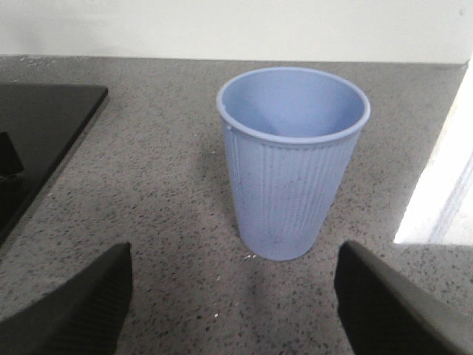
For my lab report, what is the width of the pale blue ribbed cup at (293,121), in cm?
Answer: About 7.1 centimetres.
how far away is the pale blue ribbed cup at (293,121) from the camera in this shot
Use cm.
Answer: That's 24.2 centimetres.
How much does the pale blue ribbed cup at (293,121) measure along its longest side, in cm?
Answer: Roughly 11.5 centimetres.
